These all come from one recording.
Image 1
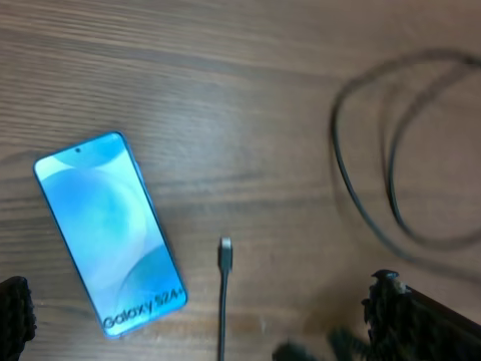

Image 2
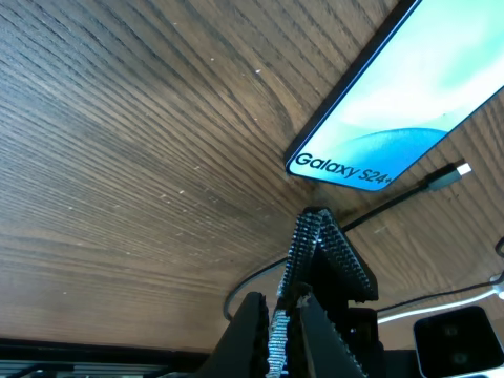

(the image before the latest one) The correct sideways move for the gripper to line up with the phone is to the left.
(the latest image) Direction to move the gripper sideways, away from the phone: left.
